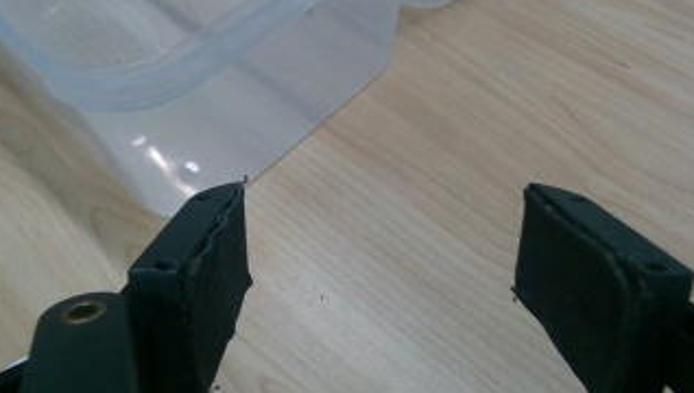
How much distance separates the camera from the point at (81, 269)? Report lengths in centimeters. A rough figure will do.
21 centimeters.

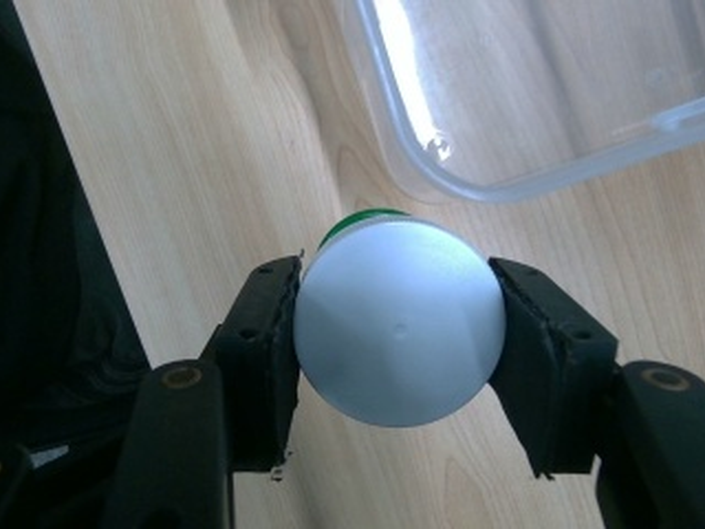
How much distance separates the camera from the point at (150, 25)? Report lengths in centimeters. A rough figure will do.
24 centimeters.

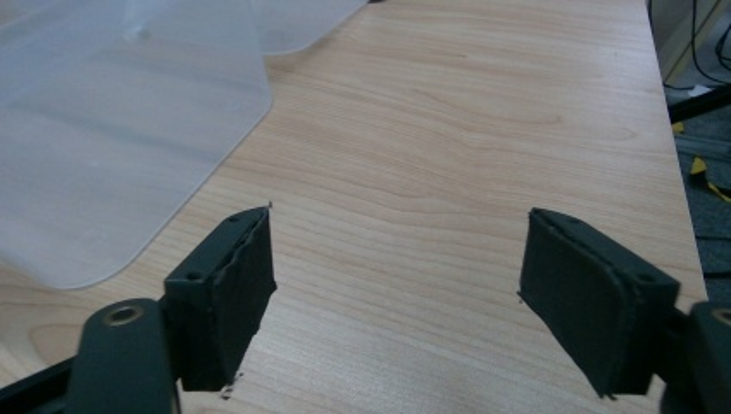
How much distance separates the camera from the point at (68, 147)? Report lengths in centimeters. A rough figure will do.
14 centimeters.

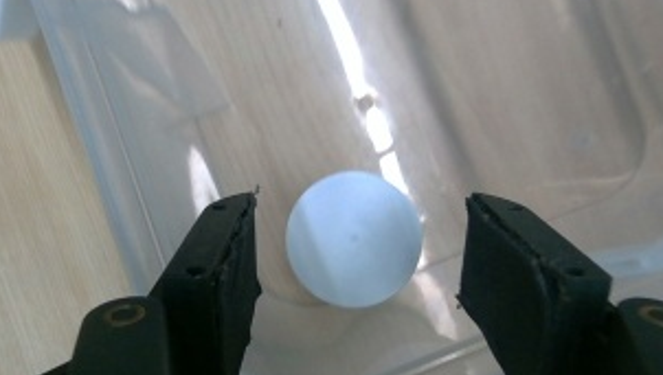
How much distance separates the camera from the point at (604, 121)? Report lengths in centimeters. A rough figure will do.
20 centimeters.

